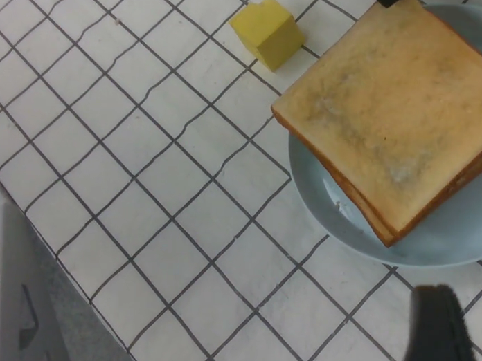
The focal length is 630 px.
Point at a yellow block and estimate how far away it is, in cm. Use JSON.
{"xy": [264, 25], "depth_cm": 46.0}
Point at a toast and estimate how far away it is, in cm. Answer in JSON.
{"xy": [402, 106], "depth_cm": 38.7}
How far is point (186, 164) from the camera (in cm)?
47.5
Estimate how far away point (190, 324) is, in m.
0.421
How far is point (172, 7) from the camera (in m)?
0.544
